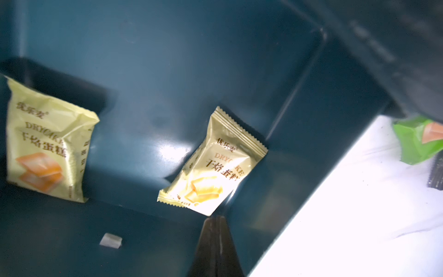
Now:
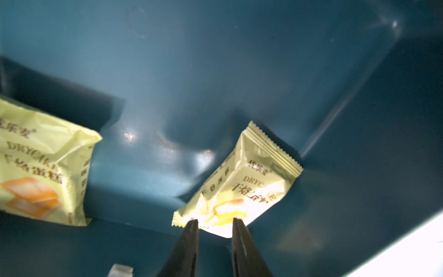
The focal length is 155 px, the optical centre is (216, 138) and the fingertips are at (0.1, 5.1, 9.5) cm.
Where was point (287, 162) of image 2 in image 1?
[253, 143]
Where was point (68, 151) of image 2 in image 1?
[72, 129]
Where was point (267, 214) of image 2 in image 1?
[239, 189]
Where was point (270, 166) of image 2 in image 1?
[236, 144]
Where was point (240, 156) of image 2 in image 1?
[210, 134]
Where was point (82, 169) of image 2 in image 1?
[83, 149]
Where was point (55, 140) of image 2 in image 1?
[62, 120]
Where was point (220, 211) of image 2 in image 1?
[198, 187]
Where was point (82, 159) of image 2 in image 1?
[83, 139]
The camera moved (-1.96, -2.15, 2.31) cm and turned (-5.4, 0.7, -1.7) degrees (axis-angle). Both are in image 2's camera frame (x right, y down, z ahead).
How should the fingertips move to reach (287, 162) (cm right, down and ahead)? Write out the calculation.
Same point in image 1: (253, 143)
Lens distortion: small
Without the rotation = (253, 143) rotated by (5.4, -0.7, 1.7) degrees = (251, 129)
Parallax in x = 251 − 287 = -36 px
Pixels from centre = 251 − 216 = 35 px
Depth = (focal length × move right − pixels from centre × move ahead) / parallax = (155 × (-1.96) − 35 × 2.31) / (-36) = (-303.8 − 80.85) / (-36) = -384.65 / (-36) = 10.7 cm
Right of the camera ≈ 4.9 cm
Down from the camera ≈ 1.5 cm
Offset = (right, down, depth) − fingertips = (4.9, 1.5, 10.7) − (0.1, 5.1, 9.5) = (4.8, -3.6, 1.2) cm
Between the fingers? no
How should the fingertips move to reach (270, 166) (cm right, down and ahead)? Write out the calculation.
Same point in image 1: (236, 144)
Lens distortion: small
Without the rotation = (236, 144) rotated by (5.4, -0.7, 1.7) degrees = (234, 130)
Parallax in x = 234 − 270 = -36 px
Pixels from centre = 234 − 216 = 18 px
Depth = (focal length × move right − pixels from centre × move ahead) / parallax = (155 × (-1.96) − 18 × 2.31) / (-36) = (-303.8 − 41.58) / (-36) = -345.38 / (-36) = 9.6 cm
Right of the camera = (x − centre x) × depth / focal length = (270 − 216) × 9.6 / 155 = 3.3 cm
Down from the camera = (y − centre y) × depth / focal length = (166 − 138) × 9.6 / 155 = 1.7 cm
Offset = (right, down, depth) − fingertips = (3.3, 1.7, 9.6) − (0.1, 5.1, 9.5) = (3.2, -3.4, 0.1) cm
Between the fingers? no
